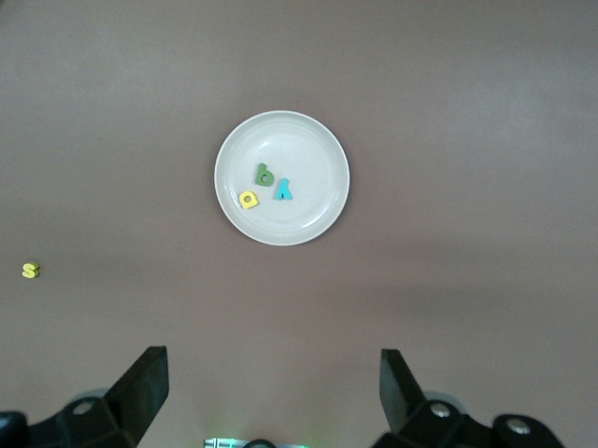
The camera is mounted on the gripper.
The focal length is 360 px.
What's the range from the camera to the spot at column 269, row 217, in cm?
about 56.6 centimetres
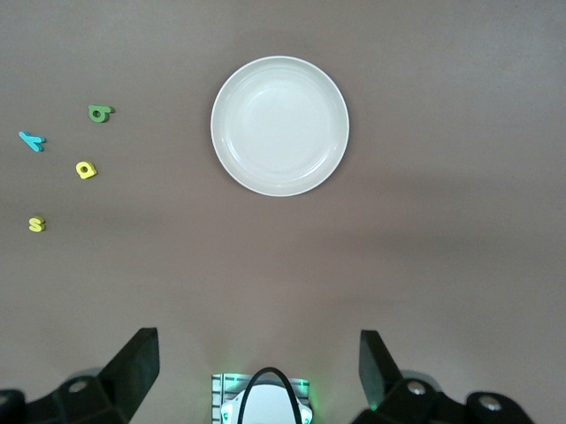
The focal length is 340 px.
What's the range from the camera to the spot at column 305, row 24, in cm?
about 46.7 centimetres
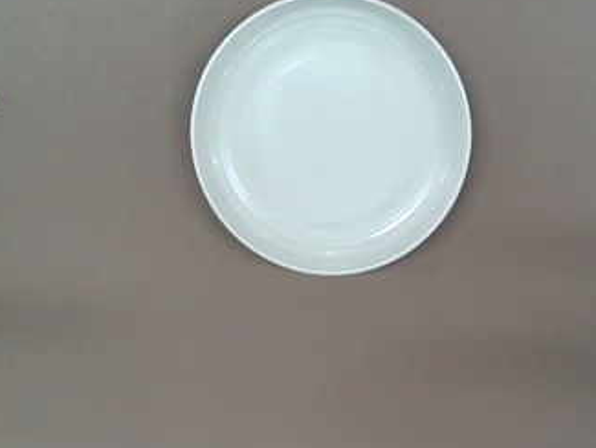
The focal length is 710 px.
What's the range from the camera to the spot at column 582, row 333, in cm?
about 55.4 centimetres
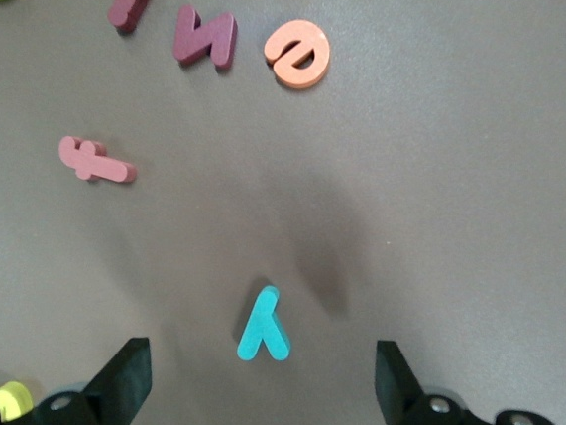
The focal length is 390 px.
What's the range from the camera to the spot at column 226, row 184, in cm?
about 17.5 centimetres
